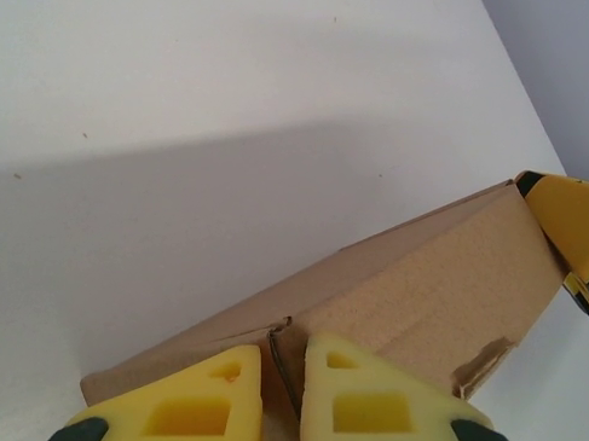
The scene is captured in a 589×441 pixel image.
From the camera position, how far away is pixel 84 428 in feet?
0.207

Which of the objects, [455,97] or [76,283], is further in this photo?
[455,97]

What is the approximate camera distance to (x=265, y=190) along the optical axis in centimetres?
22.4

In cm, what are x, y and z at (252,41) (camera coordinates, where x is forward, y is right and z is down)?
(24.7, -2.3, -9.5)

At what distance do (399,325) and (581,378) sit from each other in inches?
14.21

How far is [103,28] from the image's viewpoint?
0.618ft

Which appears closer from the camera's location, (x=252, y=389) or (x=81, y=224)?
(x=252, y=389)

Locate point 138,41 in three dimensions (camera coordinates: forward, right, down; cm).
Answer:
(19.8, -6.8, -7.7)

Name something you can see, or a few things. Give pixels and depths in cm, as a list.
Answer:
- box (423,290): 12.9 cm

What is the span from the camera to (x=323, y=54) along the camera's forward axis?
0.944ft

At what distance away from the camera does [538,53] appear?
0.612 meters

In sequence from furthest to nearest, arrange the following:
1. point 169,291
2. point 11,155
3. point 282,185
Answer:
point 282,185, point 169,291, point 11,155

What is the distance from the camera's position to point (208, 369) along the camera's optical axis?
0.079m

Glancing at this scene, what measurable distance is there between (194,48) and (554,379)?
0.345 m

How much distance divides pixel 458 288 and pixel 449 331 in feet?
0.050

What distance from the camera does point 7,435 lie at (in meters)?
0.132

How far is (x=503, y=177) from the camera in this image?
0.412m

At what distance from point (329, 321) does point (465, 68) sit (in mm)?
394
